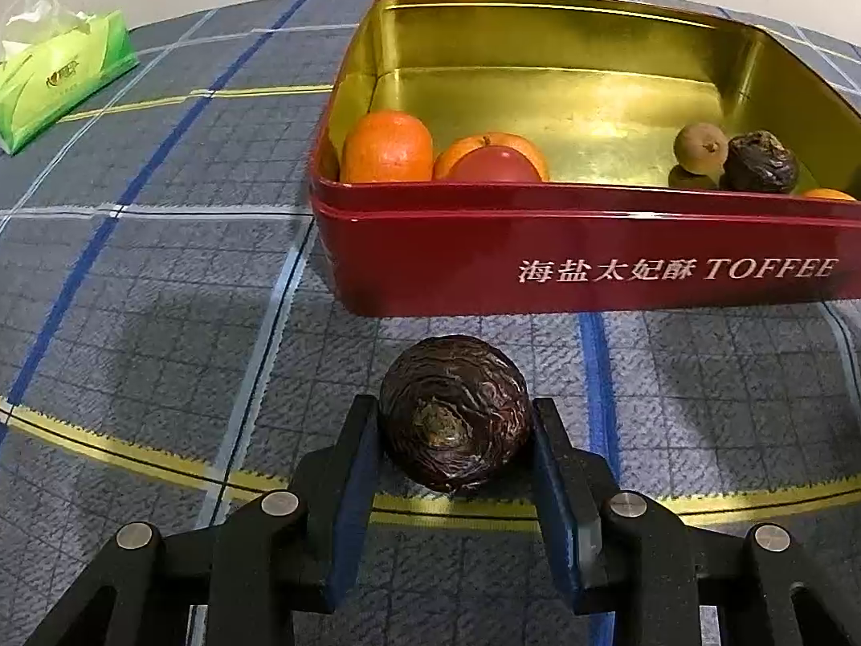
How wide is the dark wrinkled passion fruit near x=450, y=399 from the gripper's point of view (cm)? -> Roughly 3.6 centimeters.
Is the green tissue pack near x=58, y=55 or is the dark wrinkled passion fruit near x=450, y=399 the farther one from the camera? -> That would be the green tissue pack.
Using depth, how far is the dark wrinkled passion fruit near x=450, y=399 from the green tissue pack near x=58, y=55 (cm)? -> Close to 38.7 centimeters.
